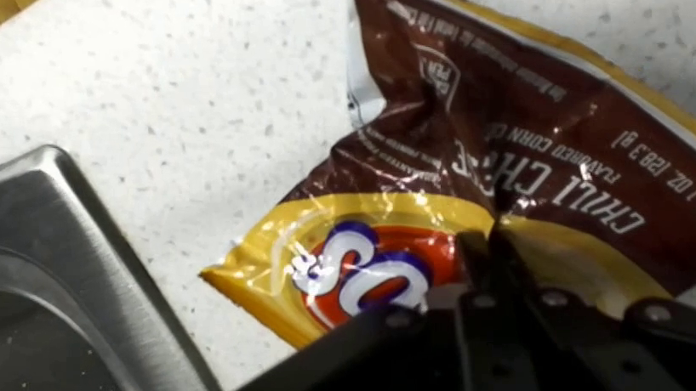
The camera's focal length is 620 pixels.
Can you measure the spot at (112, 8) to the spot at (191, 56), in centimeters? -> around 3.1 cm
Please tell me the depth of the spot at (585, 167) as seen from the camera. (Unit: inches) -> around 5.9 in
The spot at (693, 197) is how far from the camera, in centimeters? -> around 14.5 cm
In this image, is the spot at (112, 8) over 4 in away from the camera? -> yes
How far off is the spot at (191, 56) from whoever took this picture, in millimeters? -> around 210 mm
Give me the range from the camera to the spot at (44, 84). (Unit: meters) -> around 0.228 m
